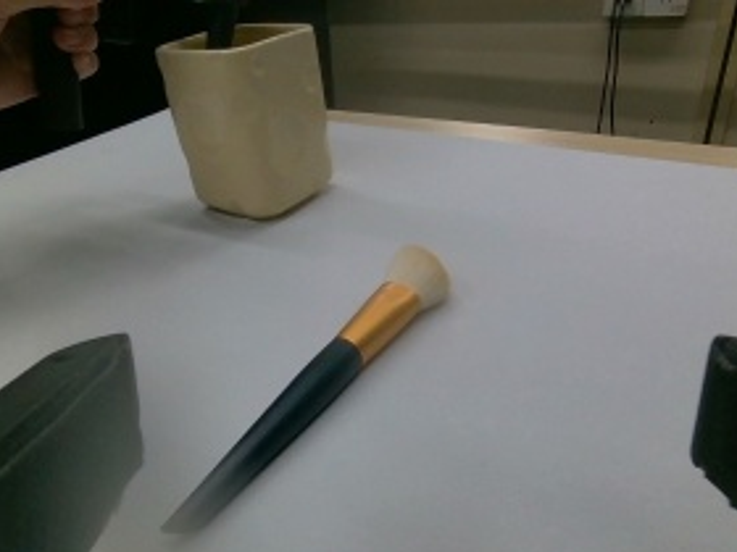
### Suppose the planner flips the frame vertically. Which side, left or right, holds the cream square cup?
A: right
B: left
B

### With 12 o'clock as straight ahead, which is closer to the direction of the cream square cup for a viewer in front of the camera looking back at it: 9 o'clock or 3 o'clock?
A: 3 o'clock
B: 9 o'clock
A

